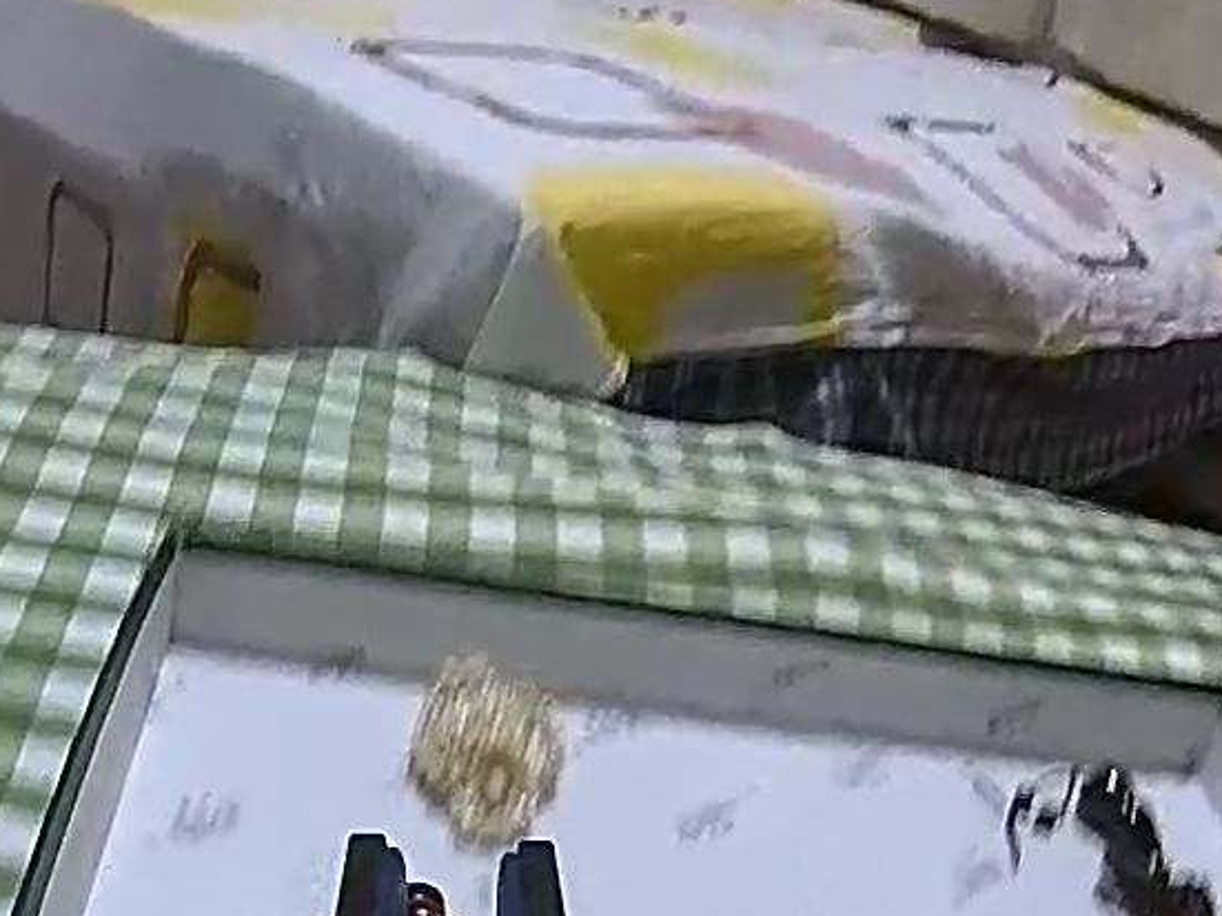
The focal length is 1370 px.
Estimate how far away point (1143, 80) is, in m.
1.616
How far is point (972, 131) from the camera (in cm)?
115.6
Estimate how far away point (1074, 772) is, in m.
0.386
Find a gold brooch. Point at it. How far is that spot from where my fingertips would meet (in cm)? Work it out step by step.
Where the fingertips would meet: pixel (454, 905), depth ≈ 13.1 cm
Gold brooch: pixel (482, 761), depth ≈ 32.8 cm
Ahead = object depth - fingertip depth = 32.8 - 13.1 = 19.7 cm
Right of the fingertips ≈ 0.6 cm
Down from the fingertips ≈ 1.7 cm
Total distance = √(ahead² + right² + down²) = √(19.7² + 0.6² + 1.7²) = 19.8 cm
